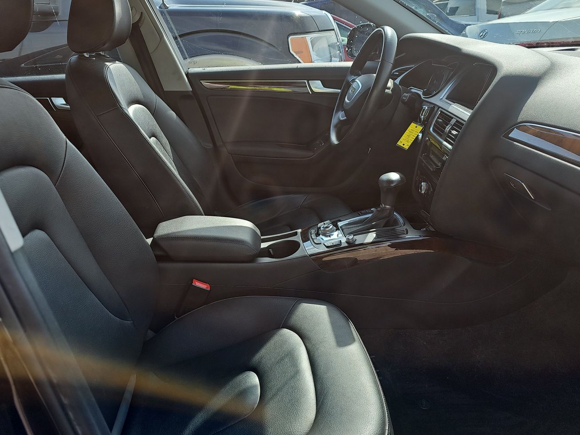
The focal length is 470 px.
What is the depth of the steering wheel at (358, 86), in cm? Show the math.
Edges: (390, 27), (342, 148)
Physical size ~ 40.0 cm
Apparent size = sqrt((390 - 342)**2 + (148 - 27)**2) = 130 px
Distance = focal length * physical size / apparent size = 470 * 40.0 / 130 = 144.6 cm
